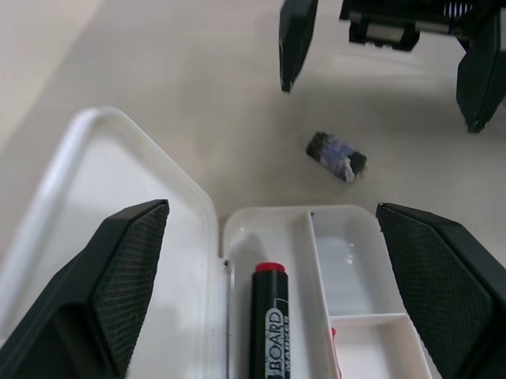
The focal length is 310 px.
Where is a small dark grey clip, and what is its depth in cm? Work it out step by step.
Position in the image: (337, 155)
Edges: (311, 139), (359, 172)
Span in the image = √((359 - 311)² + (172 - 139)²) = 58 px
Physical span ≈ 4.0 cm
Depth = focal length · physical span / span in the image = 310 · 4.0 / 58 = 21.4 cm
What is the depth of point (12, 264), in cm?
7.8
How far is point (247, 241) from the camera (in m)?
0.181
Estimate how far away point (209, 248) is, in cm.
16.6
